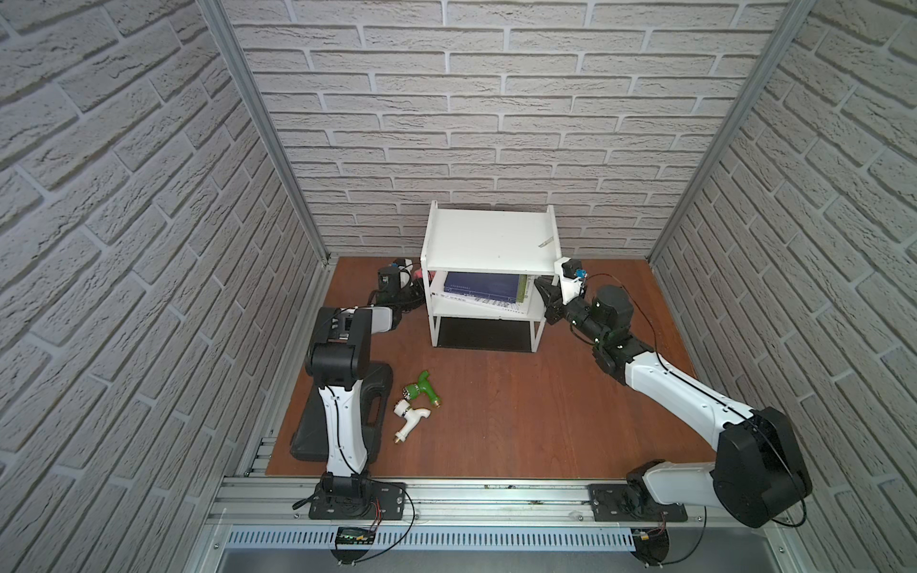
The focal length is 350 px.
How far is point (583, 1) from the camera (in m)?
0.71
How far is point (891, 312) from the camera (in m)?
0.55
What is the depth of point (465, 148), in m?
0.96
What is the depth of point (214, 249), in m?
0.73
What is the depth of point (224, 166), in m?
0.76
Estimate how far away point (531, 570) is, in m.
0.69
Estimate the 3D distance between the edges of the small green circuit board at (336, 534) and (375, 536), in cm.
8.4
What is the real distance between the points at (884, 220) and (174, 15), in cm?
127.3
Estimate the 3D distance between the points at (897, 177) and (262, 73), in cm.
123.3
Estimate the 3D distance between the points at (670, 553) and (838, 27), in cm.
106.0
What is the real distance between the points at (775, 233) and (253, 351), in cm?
126.1
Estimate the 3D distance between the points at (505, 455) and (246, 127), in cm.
100.6
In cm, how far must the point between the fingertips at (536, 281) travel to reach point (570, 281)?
13.4
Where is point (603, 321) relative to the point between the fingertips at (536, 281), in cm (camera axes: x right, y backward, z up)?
9.3, 16.0, -7.9
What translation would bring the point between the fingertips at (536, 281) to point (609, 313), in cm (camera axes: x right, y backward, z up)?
9.6, 17.9, -6.2
